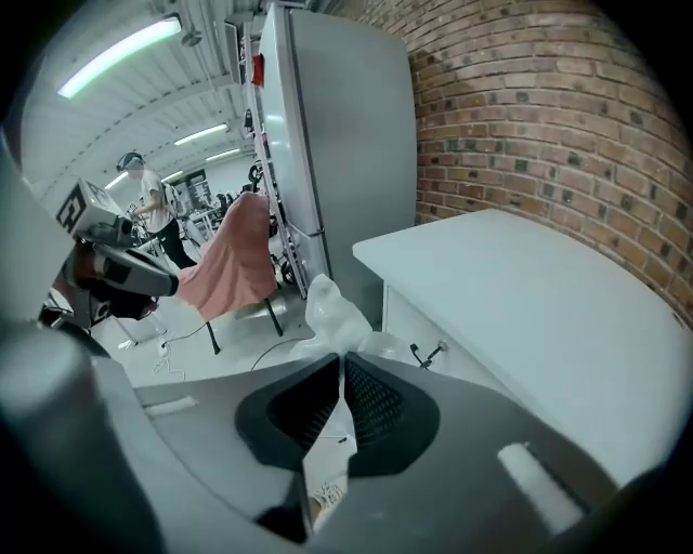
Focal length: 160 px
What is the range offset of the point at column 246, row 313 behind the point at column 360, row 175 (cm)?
74.3 centimeters.
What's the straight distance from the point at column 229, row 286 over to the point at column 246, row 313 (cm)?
59.4 centimeters.
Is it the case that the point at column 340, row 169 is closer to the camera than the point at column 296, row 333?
Yes.
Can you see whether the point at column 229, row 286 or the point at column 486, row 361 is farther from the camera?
The point at column 229, row 286.
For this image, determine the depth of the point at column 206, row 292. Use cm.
75.3 centimeters.
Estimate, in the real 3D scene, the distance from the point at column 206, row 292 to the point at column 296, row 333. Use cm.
61.6 centimeters.
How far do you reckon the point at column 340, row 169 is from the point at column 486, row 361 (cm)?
59.5 centimeters.
